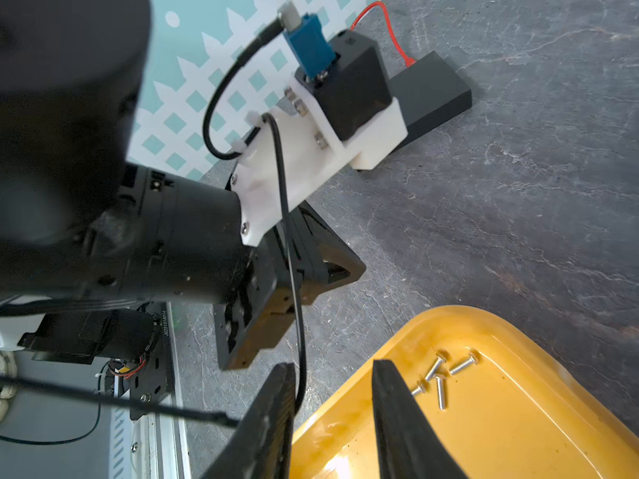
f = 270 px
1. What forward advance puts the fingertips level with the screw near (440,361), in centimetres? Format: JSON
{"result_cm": 9.5}
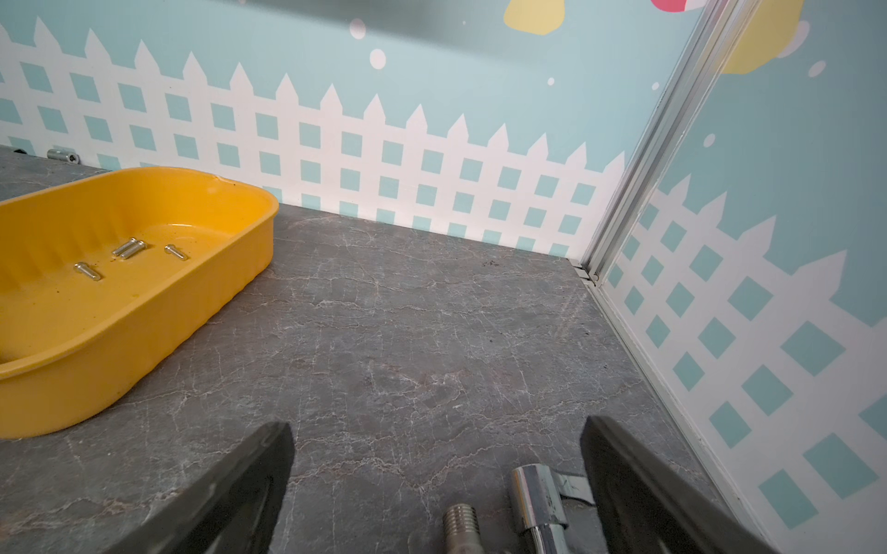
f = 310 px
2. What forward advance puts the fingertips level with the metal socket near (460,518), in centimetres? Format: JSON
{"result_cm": 3.3}
